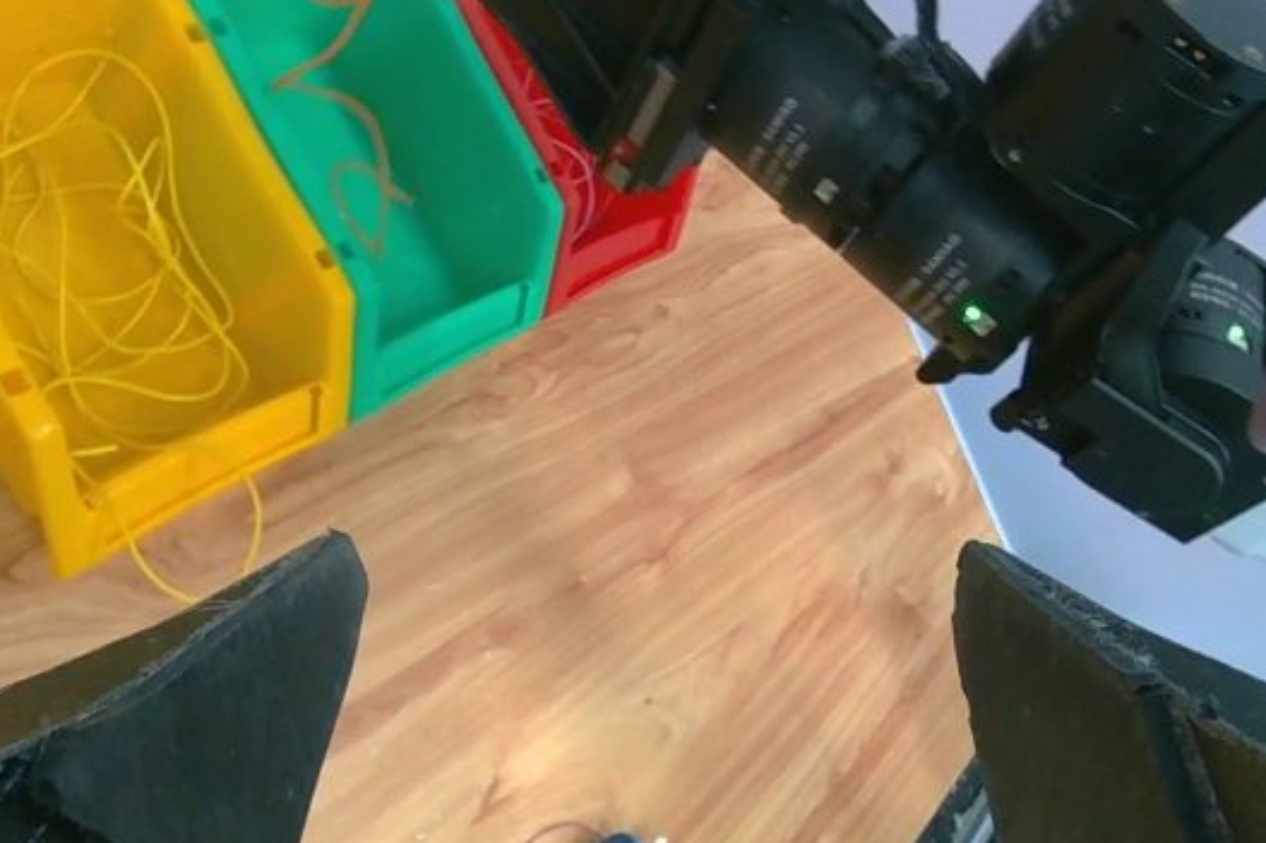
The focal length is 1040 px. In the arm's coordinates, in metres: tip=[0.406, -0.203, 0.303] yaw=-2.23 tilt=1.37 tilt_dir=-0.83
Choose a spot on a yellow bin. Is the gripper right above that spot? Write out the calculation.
Yellow bin: pixel (46, 205)
Going straight down, the gripper lands at: (85, 752)
Offset right in the picture ≈ -0.059 m
Offset up in the picture ≈ 0.189 m
Picture right, in the arm's axes = (cos(yaw), sin(yaw)) = (cos(-2.23), sin(-2.23)) = (-0.612, -0.790)
Picture up, in the arm's axes = (-sin(yaw), cos(yaw)) = (0.790, -0.612)
Move = offset right × picture right + offset up × picture up = -0.059 × (-0.612, -0.790) + 0.189 × (0.790, -0.612) = (0.185, -0.069) m
Goal = tip + move = (0.406, -0.203) + (0.185, -0.069) = (0.591, -0.272) m
Length of the move = √(0.185² + (-0.069)²) = 0.197 m
Lined up (within 0.02 m)? 0.197 ≥ 0.02, so no
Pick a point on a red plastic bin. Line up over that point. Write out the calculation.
Red plastic bin: pixel (625, 226)
Going straight down, the gripper lands at: (85, 752)
Offset right in the picture ≈ 0.192 m
Offset up in the picture ≈ 0.283 m
Picture right, in the arm's axes = (cos(yaw), sin(yaw)) = (cos(-2.23), sin(-2.23)) = (-0.612, -0.790)
Picture up, in the arm's axes = (-sin(yaw), cos(yaw)) = (0.790, -0.612)
Move = offset right × picture right + offset up × picture up = 0.192 × (-0.612, -0.790) + 0.283 × (0.790, -0.612) = (0.106, -0.325) m
Goal = tip + move = (0.406, -0.203) + (0.106, -0.325) = (0.512, -0.528) m
Length of the move = √(0.106² + (-0.325)²) = 0.342 m
Lined up to begin with (within 0.02 m)? 0.342 ≥ 0.02, so no
